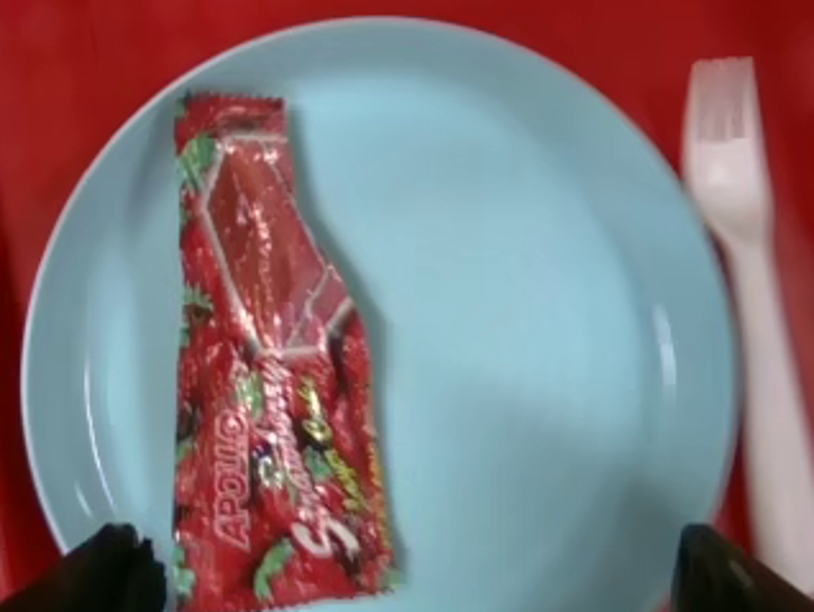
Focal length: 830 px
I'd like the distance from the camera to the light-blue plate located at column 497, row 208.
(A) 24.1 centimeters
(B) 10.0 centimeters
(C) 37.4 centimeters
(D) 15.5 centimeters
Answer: A
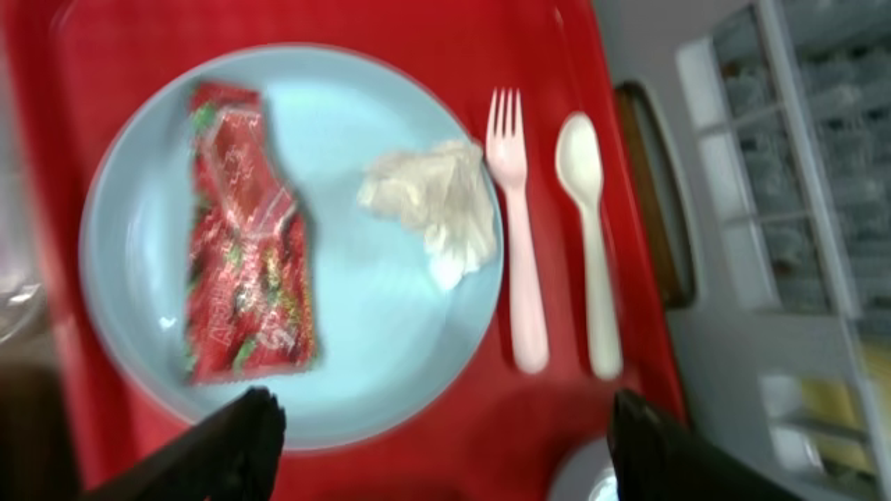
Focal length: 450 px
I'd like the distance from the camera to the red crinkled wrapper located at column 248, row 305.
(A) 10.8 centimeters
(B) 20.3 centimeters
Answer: B
